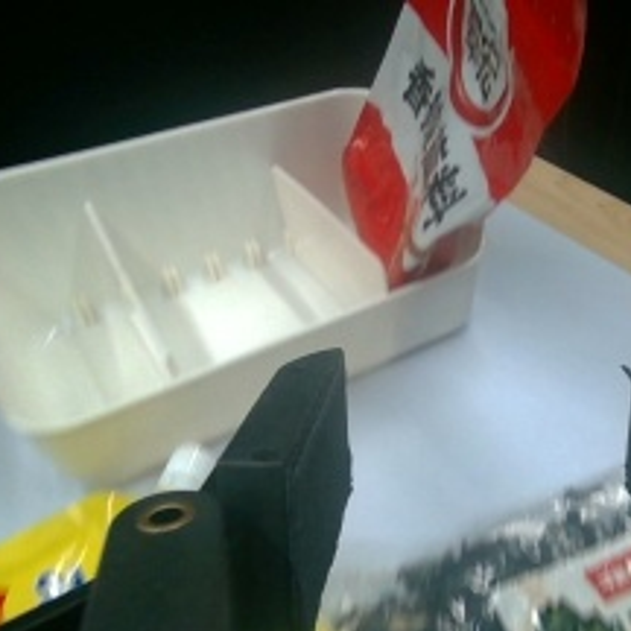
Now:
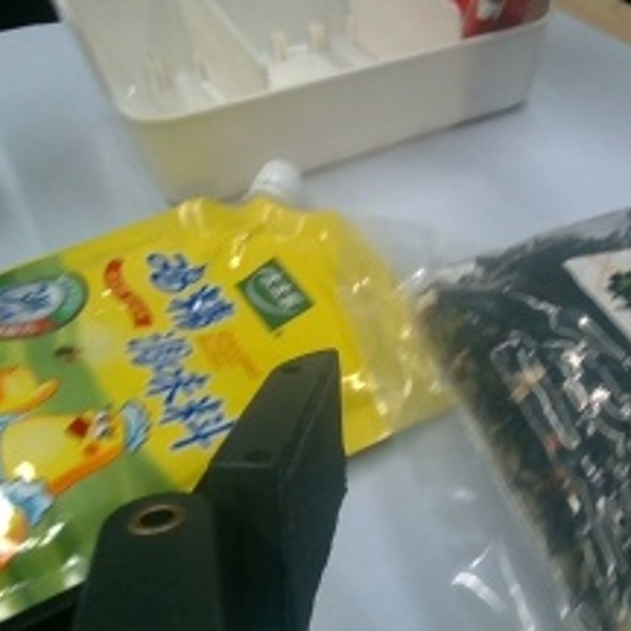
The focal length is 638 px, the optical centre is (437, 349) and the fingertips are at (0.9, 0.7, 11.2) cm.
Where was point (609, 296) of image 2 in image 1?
out of view
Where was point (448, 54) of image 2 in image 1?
[374, 310]
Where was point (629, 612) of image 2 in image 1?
out of view
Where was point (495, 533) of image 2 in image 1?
out of view
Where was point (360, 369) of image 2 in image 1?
out of view
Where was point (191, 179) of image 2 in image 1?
[100, 466]
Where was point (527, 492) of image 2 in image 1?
out of view
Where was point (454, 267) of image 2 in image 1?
[374, 586]
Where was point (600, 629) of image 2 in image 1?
out of view
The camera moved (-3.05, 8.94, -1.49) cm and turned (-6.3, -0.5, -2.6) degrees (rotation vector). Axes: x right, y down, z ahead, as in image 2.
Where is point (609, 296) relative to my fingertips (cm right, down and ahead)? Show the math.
Match in image 1: out of view, so can't triangulate
Depth by eye ≈ 22.0 cm
Right of the camera = (x - centre x) · depth / focal length = (609 - 437) · 22.0 / 638 = 5.9 cm
Down from the camera = (y - centre y) · depth / focal length = (296 - 349) · 22.0 / 638 = -1.8 cm
Offset = (right, down, depth) - fingertips = (5.9, -1.8, 22.0) - (0.9, 0.7, 11.2) = (5.0, -2.5, 10.8) cm
Between the fingers? no
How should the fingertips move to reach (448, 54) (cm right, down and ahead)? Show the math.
Match in image 1: (374, 310)
Lens distortion: small
With the camera's turn undone = (374, 310) rotated by (6.3, 0.5, 2.6) degrees = (382, 236)
Parallax in y = 236 - 54 = 182 px
Pixels from centre = 236 - 349 = -113 px
Depth = (focal length · move down - pixels from centre · move ahead) / parallax = (638 · 8.94 - (-113) · (-1.49)) / 182 = (5703.72 - 168.37) / 182 = 5535.35 / 182 = 30.4 cm
Right of the camera = (x - centre x) · depth / focal length = (448 - 437) · 30.4 / 638 = 0.5 cm
Down from the camera = (y - centre y) · depth / focal length = (54 - 349) · 30.4 / 638 = -14.1 cm
Offset = (right, down, depth) - fingertips = (0.5, -14.1, 30.4) - (0.9, 0.7, 11.2) = (-0.4, -14.8, 19.2) cm
Between the fingers? no
